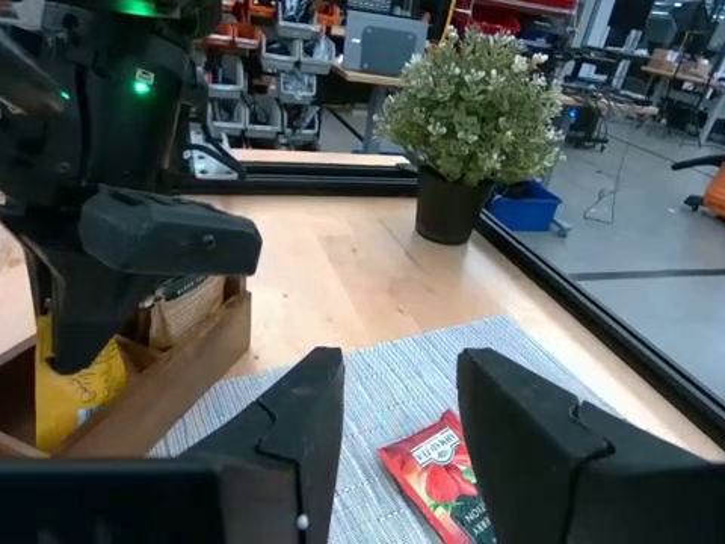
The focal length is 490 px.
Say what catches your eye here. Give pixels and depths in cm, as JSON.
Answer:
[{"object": "red sachet", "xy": [449, 463], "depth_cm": 28.3}]

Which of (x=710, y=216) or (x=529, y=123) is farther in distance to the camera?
(x=710, y=216)

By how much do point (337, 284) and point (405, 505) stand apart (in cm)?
22.4

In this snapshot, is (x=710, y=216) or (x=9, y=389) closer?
(x=9, y=389)

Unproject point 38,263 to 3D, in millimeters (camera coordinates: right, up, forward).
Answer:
(-145, 4, 214)

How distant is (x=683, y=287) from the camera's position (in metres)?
2.44

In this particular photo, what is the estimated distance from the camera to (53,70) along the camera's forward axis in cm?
17.8

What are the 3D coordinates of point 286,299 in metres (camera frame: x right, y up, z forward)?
(-0.066, -0.024, 0.417)

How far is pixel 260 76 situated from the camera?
2079mm

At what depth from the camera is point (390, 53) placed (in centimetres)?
211.1

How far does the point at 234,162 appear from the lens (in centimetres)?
60.1

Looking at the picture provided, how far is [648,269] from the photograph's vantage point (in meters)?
2.58

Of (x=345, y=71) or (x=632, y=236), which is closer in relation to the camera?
(x=345, y=71)

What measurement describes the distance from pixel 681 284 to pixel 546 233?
2.352ft

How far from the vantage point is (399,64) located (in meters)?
2.13

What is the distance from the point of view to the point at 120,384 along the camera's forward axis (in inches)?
9.62

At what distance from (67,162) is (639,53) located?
5264 millimetres

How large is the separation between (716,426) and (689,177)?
4.71m
